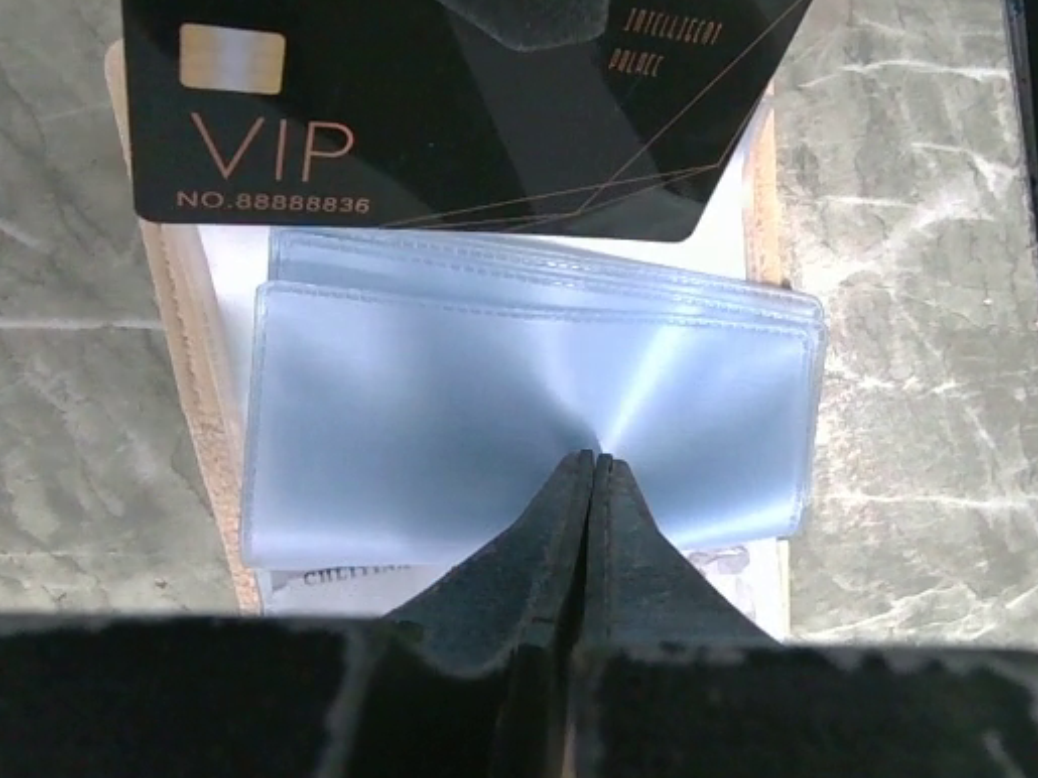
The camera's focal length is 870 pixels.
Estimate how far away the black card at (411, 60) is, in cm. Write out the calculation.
Actual span: about 8.3 cm
Edges: (126, 51), (772, 73)
Apparent span = sqrt((772 - 126)^2 + (73 - 51)^2) = 646 px
Distance from the camera = focal length * actual span / apparent span = 870 * 8.3 / 646 = 11.2 cm
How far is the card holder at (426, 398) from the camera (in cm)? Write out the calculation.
Actual span: about 10.0 cm
Edges: (250, 424), (809, 466)
Apparent span = sqrt((809 - 250)^2 + (466 - 424)^2) = 561 px
Distance from the camera = focal length * actual span / apparent span = 870 * 10.0 / 561 = 15.5 cm
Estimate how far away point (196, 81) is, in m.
0.10
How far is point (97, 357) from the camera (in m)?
0.14
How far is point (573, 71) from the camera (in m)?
0.12
